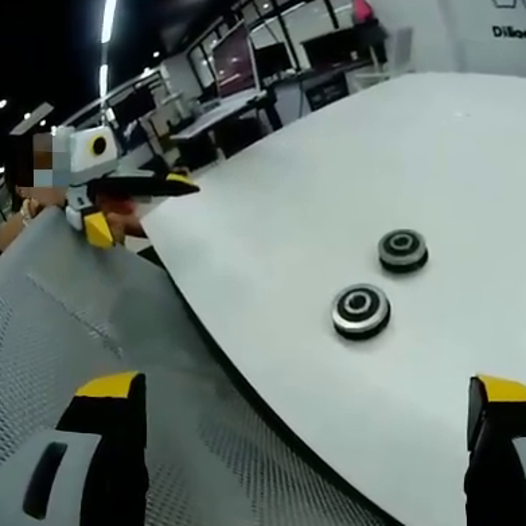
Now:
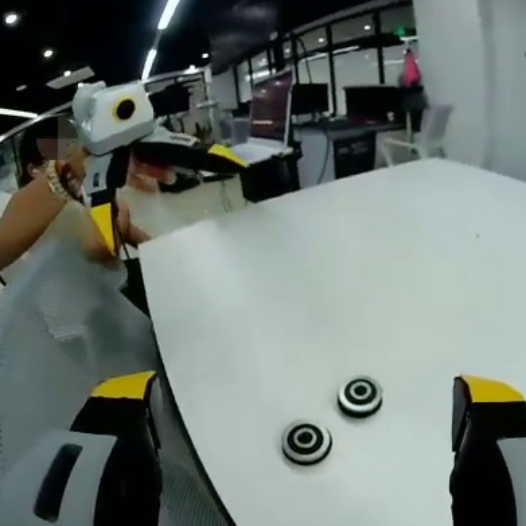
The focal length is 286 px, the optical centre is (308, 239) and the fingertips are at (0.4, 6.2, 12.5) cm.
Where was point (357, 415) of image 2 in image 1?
[402, 269]
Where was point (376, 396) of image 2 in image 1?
[419, 245]
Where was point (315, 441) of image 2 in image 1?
[370, 304]
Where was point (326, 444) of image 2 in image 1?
[383, 305]
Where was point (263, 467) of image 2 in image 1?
[315, 357]
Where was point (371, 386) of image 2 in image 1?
[412, 237]
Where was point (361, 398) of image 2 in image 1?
[403, 249]
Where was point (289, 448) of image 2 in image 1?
[341, 319]
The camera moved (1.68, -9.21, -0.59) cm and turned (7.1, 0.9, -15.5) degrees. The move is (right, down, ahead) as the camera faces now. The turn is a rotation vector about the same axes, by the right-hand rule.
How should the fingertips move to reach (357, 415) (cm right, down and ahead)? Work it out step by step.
Same point in image 1: (402, 269)
Lens distortion: too large to triangulate
Estimated depth ≈ 22.9 cm
Right of the camera ≈ 4.5 cm
Down from the camera ≈ 16.5 cm
From the fingertips = (right, down, depth) - fingertips = (4.5, 16.5, 22.9) - (0.4, 6.2, 12.5) = (4.1, 10.3, 10.4) cm
Would closing now pinch that exact spot? no
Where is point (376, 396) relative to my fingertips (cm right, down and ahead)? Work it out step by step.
Same point in image 1: (419, 245)
Lens distortion: too large to triangulate
Estimated depth ≈ 23.7 cm
Right of the camera ≈ 6.4 cm
Down from the camera ≈ 14.9 cm
From the fingertips = (right, down, depth) - fingertips = (6.4, 14.9, 23.7) - (0.4, 6.2, 12.5) = (6.0, 8.7, 11.2) cm
Would closing now pinch that exact spot? no
